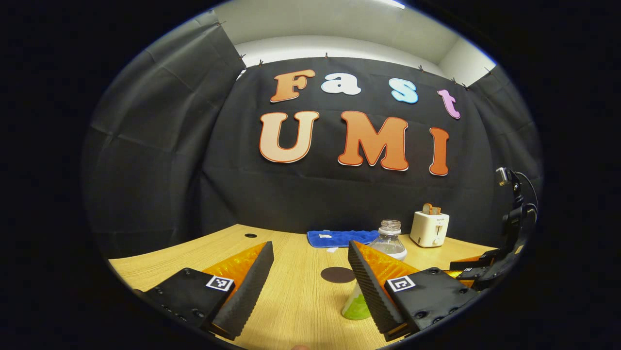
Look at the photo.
Estimate how far from the lens the dark round coaster seen at [337, 274] is. (Unit: centimetres) Answer: Estimated at 35.8 cm.
depth of point [217, 113]
(Unit: centimetres) Answer: Somewhere near 72.7 cm.
What is the Euclidean distance between point [217, 113] and the dark round coaster seen at [337, 274], in centimetres? Answer: ~104.9 cm
